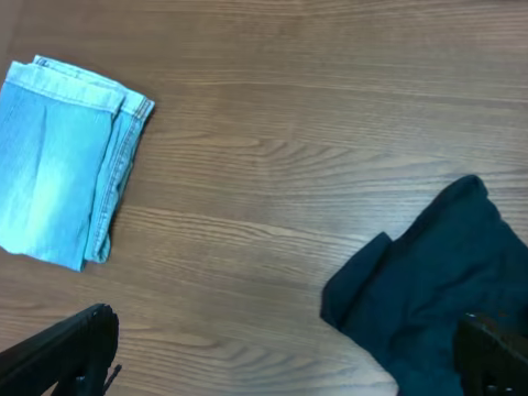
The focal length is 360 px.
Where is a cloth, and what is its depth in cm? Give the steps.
Location: (459, 268)
Edge pixels: (373, 356), (517, 238)
Apparent size = sqrt((517 - 373)^2 + (356 - 238)^2) = 186 px
Actual size ≈ 22.9 cm
Distance from the camera = focal length * actual size / apparent size = 360 * 22.9 / 186 = 44.3 cm
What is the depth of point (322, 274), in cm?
47.4
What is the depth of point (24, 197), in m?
0.497
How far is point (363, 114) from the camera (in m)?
0.512
